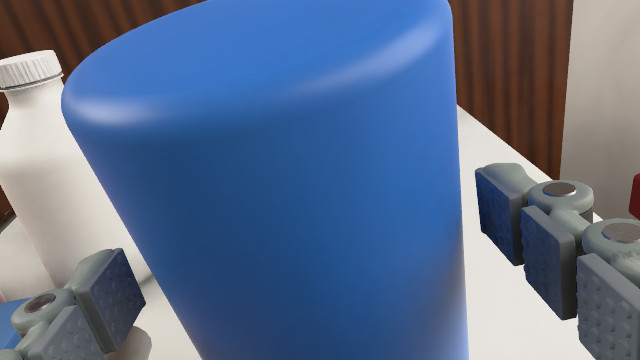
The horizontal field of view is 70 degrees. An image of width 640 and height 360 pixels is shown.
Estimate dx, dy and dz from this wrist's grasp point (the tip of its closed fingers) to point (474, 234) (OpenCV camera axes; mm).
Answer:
(137, 27, 245)

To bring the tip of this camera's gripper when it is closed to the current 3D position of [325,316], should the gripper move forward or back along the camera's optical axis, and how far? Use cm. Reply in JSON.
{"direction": "back", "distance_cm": 4.7}

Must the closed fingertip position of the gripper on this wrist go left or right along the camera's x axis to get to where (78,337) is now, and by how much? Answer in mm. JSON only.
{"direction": "left", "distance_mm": 56}

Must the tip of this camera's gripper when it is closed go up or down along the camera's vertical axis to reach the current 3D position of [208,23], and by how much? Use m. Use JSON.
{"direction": "up", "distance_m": 0.058}

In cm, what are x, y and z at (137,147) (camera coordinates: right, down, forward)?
(-3.2, -0.6, 8.1)

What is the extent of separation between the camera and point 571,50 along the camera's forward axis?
55.04 inches

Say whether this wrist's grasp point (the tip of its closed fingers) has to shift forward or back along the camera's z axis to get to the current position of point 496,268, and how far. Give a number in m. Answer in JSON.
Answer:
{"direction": "forward", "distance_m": 0.202}

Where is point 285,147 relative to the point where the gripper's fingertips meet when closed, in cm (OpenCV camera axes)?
(-0.1, -2.5, -7.0)

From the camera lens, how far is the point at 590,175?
5.246 ft

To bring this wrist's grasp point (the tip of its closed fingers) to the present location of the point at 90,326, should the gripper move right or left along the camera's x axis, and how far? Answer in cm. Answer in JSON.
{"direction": "left", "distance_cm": 5.9}

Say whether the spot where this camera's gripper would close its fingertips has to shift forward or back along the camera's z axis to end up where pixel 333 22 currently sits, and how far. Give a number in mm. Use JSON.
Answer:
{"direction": "back", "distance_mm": 57}

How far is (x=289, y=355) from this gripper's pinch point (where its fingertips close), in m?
0.04

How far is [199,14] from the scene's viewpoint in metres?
0.13

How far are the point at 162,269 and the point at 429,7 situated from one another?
0.08 meters

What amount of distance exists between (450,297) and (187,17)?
0.343 feet

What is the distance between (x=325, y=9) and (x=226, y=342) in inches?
3.21

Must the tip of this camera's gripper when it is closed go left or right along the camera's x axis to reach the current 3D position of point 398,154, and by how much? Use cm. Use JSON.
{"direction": "right", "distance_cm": 2.0}

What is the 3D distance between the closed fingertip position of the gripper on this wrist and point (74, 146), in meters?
0.27

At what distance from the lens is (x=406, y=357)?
0.12m

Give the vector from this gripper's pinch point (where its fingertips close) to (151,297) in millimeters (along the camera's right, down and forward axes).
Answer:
(-137, 80, 240)
